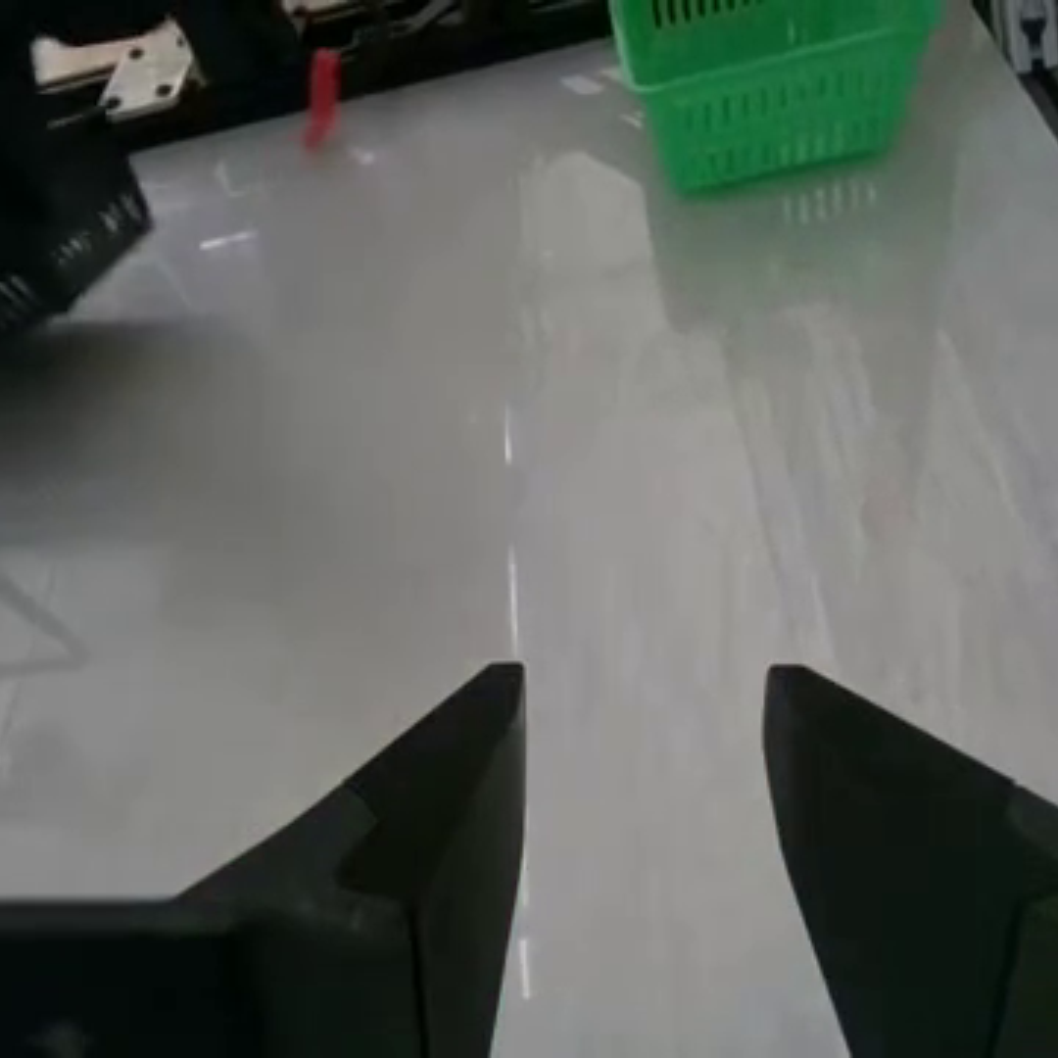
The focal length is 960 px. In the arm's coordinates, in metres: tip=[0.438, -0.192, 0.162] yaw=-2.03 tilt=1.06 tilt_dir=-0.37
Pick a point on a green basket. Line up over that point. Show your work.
Green basket: at (771, 77)
Where the gripper would land: (708, 1021)
Error right in the image ≈ 0.056 m
Error up in the image ≈ 0.289 m
Image right, in the arm's axes = (cos(yaw), sin(yaw)) = (cos(-2.03), sin(-2.03)) = (-0.443, -0.896)
Image up, in the arm's axes = (-sin(yaw), cos(yaw)) = (0.896, -0.443)
Move = error right × image right + error up × image up = 0.056 × (-0.443, -0.896) + 0.289 × (0.896, -0.443) = (0.234, -0.178) m
Target = tip + move = (0.438, -0.192) + (0.234, -0.178) = (0.672, -0.370) m
Length of the move = √(0.234² + (-0.178)²) = 0.294 m
Lined up already (within 0.02 m)? 0.294 ≥ 0.02, so no
